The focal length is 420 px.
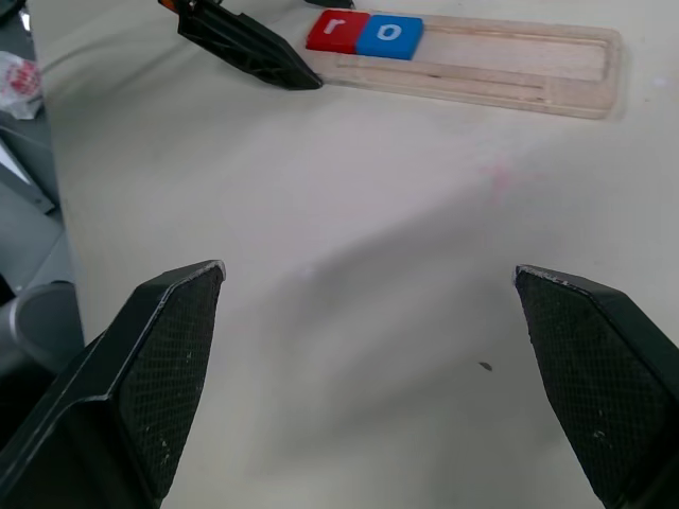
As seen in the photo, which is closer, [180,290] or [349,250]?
[180,290]

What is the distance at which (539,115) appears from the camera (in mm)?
196

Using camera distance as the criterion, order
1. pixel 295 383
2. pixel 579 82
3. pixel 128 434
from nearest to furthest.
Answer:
1. pixel 128 434
2. pixel 295 383
3. pixel 579 82

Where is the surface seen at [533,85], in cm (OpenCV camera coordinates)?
(9.9, -8.4, 20.6)

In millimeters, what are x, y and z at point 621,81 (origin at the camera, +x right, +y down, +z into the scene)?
(135, -81, 194)

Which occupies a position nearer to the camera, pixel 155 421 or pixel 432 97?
pixel 155 421

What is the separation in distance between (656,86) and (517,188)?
0.09 m

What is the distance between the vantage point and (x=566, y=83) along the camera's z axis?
0.661ft

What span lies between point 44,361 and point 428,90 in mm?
320

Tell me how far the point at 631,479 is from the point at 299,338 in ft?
0.37

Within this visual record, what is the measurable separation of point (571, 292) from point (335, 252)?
4.27 inches

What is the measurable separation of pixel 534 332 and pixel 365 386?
0.222ft

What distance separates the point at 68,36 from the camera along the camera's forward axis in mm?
311

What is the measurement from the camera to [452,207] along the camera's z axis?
0.17 m

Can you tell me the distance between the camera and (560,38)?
21.7 cm

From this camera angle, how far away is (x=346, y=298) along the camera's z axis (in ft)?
0.54

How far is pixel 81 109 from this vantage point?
264 mm

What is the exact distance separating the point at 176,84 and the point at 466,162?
18.1 cm

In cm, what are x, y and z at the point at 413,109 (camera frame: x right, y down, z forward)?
(3.9, -7.2, 20.6)

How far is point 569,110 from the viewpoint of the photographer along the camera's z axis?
0.19 m

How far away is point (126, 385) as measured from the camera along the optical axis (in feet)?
0.19

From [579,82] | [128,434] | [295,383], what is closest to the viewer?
[128,434]

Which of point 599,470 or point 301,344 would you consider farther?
point 301,344
